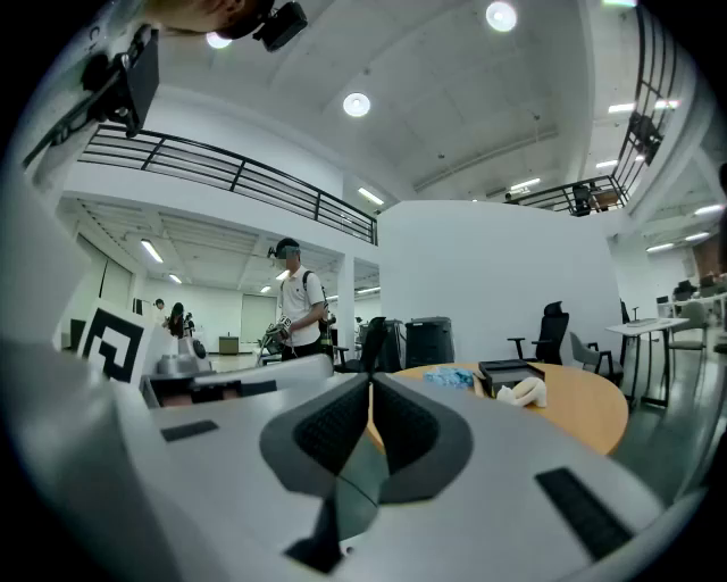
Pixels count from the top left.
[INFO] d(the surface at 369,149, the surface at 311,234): 3.68 m
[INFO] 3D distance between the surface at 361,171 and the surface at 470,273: 3.56 m
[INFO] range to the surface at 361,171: 3.85 m
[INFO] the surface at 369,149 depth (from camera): 4.20 m
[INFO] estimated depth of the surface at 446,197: 5.89 m
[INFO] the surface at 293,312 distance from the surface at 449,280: 2.33 m
